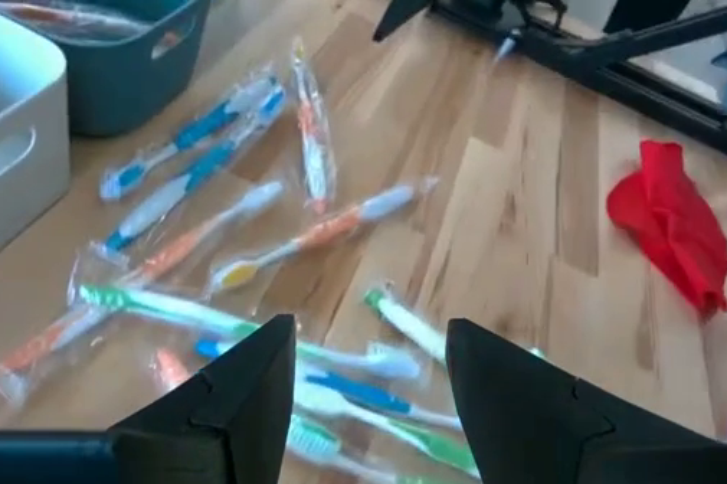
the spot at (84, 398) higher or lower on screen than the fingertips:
lower
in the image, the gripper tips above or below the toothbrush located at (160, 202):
below
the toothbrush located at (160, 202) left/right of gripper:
left
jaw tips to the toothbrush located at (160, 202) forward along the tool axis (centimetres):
19
